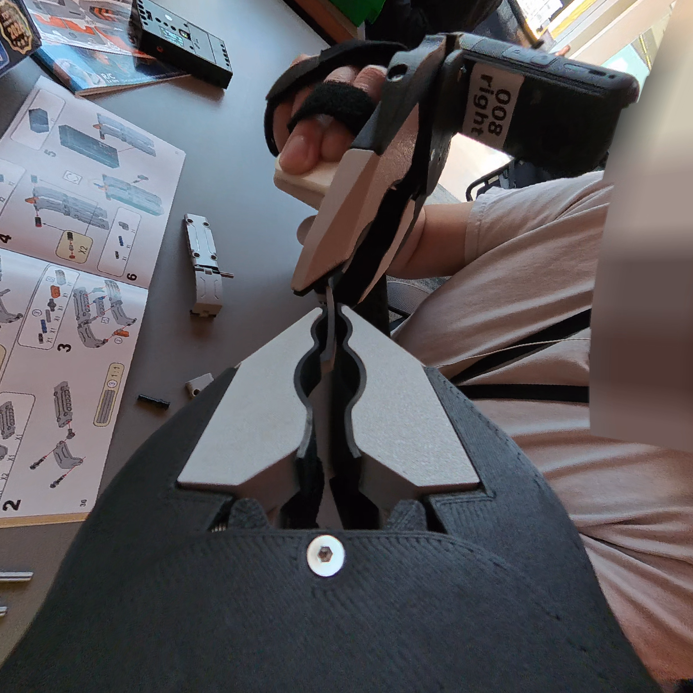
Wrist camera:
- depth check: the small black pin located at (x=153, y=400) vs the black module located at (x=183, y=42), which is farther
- The black module is the more distant one.
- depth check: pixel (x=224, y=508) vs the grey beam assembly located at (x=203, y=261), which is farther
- The grey beam assembly located at (x=203, y=261) is the more distant one.
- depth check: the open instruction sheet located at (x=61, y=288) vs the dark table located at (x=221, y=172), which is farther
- The dark table is the more distant one.
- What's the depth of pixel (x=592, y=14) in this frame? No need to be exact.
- Estimated at 402 centimeters.
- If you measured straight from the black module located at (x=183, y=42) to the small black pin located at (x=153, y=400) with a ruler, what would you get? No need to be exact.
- They're about 42 centimeters apart.
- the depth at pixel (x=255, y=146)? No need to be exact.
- Looks like 42 centimeters.
